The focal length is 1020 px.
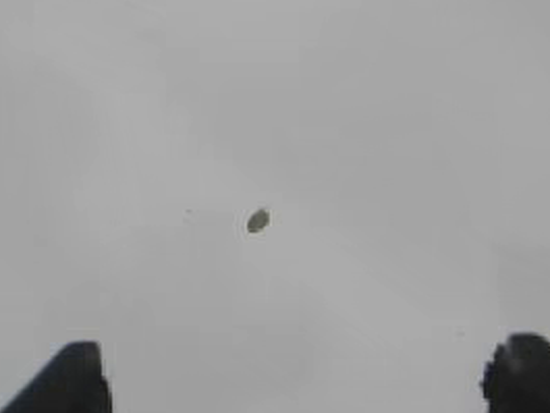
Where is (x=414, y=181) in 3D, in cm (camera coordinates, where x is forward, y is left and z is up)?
(28.5, -3.9, 0.7)

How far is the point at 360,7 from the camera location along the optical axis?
0.275m

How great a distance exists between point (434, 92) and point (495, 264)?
52 millimetres

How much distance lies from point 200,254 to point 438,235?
6.9 centimetres

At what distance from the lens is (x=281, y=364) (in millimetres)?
303

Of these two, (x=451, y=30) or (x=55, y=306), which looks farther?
(x=55, y=306)

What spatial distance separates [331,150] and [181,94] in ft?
0.148

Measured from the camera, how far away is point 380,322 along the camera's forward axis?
0.297 m

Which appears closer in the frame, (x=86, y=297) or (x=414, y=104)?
(x=414, y=104)

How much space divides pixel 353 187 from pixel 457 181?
0.096 feet

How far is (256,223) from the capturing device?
29.4 cm

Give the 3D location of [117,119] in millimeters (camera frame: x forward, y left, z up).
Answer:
(291, 45, 25)

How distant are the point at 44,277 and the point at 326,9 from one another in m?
0.115

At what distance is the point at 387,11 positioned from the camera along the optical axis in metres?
0.275

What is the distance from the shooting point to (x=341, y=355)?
0.986ft

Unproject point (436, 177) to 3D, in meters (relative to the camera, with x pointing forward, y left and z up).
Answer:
(0.284, -0.045, 0.008)

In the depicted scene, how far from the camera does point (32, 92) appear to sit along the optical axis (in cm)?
29.2

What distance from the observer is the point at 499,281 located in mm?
289

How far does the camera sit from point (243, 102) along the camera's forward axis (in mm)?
286

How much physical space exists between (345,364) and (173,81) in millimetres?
96
